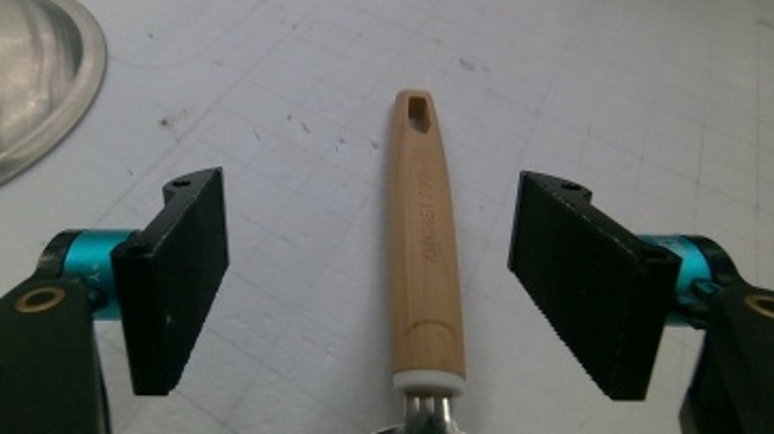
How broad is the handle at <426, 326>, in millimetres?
20 millimetres
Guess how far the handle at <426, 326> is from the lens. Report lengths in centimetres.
13.3 centimetres
